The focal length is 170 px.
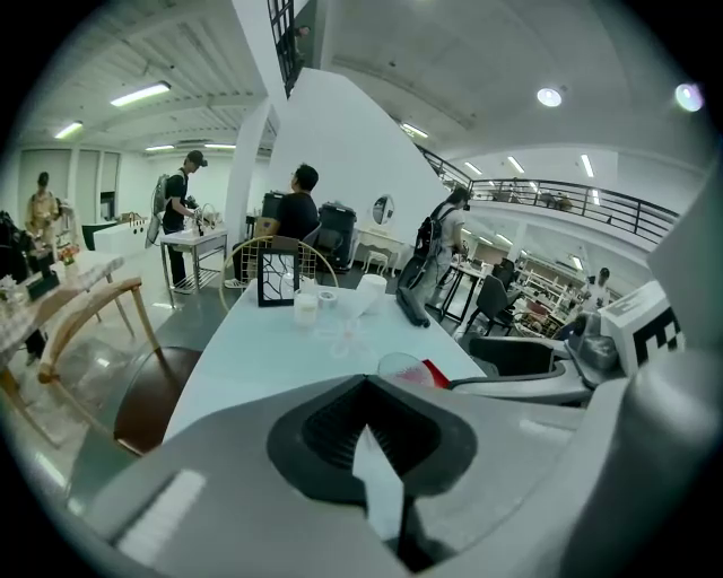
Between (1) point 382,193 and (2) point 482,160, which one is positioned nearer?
(1) point 382,193

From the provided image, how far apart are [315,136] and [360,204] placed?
143.4 centimetres

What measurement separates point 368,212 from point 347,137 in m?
1.396

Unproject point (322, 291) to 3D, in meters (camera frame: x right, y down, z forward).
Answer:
(-0.120, 0.001, 0.500)

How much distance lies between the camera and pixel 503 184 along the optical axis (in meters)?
3.281

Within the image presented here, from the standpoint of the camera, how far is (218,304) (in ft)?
4.570

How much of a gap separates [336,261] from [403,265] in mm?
1538

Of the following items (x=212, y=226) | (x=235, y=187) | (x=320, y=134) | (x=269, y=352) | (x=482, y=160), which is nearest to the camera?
(x=269, y=352)

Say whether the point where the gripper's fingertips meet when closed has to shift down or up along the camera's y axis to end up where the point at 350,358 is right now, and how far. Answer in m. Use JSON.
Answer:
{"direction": "down", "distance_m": 0.082}

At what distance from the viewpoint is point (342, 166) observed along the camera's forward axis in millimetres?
2505

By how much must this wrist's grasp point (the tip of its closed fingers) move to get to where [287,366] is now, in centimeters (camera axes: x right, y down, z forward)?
(-14.0, 7.8, 16.1)

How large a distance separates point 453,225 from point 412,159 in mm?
2246

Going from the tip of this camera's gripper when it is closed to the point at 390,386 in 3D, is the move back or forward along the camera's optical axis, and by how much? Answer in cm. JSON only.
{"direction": "back", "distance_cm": 2.3}

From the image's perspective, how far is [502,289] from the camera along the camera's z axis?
1.391m

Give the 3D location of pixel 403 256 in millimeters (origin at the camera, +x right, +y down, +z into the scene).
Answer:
(819, -696, 3314)

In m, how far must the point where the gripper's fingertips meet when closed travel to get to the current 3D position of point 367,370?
0.226

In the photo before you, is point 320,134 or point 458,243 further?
point 320,134

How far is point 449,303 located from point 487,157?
423.4 centimetres

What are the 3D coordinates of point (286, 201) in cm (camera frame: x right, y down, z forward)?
(-58.8, -69.6, 116.2)

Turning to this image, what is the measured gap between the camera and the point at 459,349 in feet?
1.455

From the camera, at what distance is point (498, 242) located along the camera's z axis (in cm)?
387.1

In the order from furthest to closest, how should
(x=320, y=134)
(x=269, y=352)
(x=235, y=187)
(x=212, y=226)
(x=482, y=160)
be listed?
(x=482, y=160) > (x=320, y=134) > (x=235, y=187) > (x=212, y=226) > (x=269, y=352)

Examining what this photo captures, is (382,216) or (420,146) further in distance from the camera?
(420,146)

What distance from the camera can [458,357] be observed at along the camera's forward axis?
1.343ft

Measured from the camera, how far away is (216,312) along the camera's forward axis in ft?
4.259

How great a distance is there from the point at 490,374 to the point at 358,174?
133.82 inches

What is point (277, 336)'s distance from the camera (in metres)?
0.326
